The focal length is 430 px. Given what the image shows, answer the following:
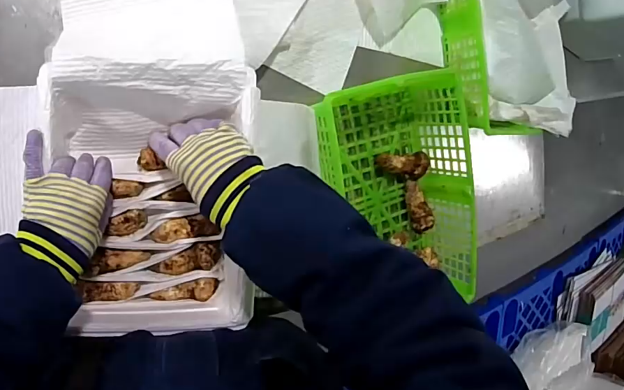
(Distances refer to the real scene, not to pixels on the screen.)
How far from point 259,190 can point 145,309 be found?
0.212 meters

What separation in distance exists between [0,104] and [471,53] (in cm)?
65.1

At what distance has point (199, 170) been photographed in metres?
0.398

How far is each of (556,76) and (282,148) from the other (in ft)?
1.585

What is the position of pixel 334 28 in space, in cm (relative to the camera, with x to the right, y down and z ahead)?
(3.9, -22.5, 56.3)

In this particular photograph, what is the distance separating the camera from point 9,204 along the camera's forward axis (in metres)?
0.421

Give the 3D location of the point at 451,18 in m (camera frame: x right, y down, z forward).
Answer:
(0.236, -0.267, 0.618)

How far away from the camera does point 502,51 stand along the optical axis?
54.2cm

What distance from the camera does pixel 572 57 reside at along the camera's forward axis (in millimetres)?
855

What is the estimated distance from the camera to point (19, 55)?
0.401 m

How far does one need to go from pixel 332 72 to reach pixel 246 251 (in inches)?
12.37

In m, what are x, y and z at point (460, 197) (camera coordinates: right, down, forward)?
(0.223, 0.007, 0.613)

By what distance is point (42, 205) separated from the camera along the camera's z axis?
34.2 cm

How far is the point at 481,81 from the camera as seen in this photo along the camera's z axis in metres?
0.590

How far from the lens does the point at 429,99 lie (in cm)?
62.4

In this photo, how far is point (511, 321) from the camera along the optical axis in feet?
5.767
